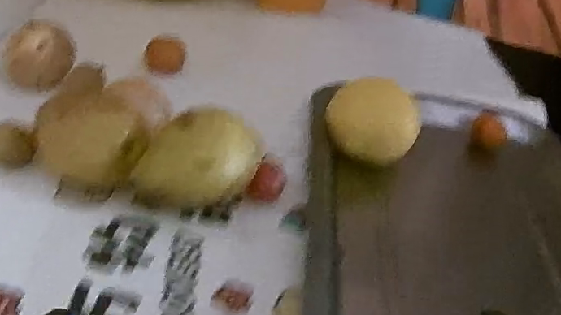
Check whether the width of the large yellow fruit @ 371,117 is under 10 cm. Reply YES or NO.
YES
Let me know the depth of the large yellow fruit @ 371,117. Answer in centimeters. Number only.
38.9
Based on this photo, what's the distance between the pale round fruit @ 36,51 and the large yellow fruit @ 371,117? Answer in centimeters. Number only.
23.3
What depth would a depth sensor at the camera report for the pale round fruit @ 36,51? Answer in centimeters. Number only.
39.0
